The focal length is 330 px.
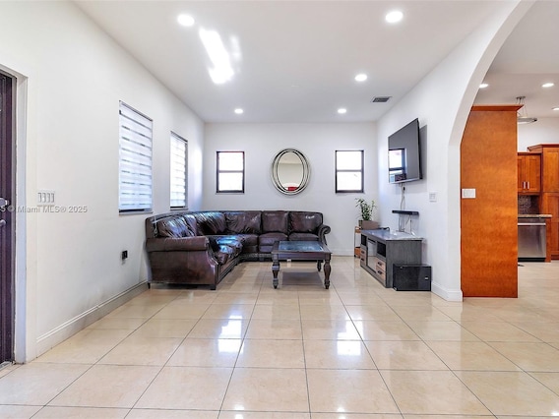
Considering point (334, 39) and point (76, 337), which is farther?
point (334, 39)

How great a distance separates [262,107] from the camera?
6024 millimetres

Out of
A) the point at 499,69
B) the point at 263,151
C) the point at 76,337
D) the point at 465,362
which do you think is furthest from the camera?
the point at 263,151

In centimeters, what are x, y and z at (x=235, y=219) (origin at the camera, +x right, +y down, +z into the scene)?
(-92, 22, 682)

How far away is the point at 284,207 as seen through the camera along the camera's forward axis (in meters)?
7.28

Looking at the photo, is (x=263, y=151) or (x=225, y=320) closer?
(x=225, y=320)

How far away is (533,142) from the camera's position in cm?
701

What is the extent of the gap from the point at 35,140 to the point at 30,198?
43cm

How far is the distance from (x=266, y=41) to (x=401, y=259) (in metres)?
3.17

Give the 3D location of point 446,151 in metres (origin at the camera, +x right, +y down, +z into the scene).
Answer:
(1.95, -0.67, 3.83)

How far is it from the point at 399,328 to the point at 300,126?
5237 mm

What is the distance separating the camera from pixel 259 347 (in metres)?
2.53

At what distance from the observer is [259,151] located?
7.27 metres

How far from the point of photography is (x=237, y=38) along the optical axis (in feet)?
11.2

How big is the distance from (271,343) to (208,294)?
166cm

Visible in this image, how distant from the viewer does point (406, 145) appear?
491 cm

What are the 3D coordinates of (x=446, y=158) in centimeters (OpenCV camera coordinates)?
(195, -59, 383)

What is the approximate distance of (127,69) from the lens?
12.2ft

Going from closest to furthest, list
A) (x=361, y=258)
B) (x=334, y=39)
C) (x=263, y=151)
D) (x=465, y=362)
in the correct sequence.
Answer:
(x=465, y=362), (x=334, y=39), (x=361, y=258), (x=263, y=151)

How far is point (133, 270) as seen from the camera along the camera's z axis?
391cm

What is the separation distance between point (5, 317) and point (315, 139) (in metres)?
6.14

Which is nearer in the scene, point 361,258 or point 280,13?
point 280,13

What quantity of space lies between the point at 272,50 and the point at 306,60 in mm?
498
